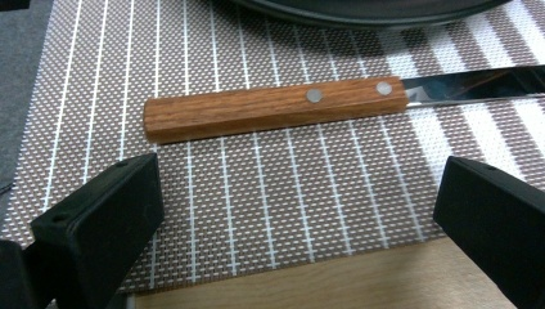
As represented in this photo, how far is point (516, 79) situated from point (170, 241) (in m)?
0.153

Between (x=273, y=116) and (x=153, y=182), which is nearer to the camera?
(x=153, y=182)

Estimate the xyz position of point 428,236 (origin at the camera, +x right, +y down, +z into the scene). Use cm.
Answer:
(5.3, 2.8, 9.4)

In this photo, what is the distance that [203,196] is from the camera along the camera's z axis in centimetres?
9.9

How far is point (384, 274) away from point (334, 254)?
1.7 centimetres

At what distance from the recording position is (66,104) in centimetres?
11.3

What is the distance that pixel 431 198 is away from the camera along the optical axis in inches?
3.91

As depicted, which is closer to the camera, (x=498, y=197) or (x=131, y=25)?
(x=498, y=197)

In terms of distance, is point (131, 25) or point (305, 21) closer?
point (305, 21)

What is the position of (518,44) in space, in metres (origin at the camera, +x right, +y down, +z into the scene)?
(0.114, -0.051, 0.128)

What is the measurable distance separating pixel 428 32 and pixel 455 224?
9.5 cm

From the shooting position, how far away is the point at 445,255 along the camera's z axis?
0.092m

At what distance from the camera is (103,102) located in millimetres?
114

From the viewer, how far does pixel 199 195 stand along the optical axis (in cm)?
9.9

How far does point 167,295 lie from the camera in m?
0.087

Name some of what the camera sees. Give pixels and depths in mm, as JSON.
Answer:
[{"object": "knife", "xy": [276, 108], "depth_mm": 101}]

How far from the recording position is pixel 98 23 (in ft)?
0.428

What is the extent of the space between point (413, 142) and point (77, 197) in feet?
0.357
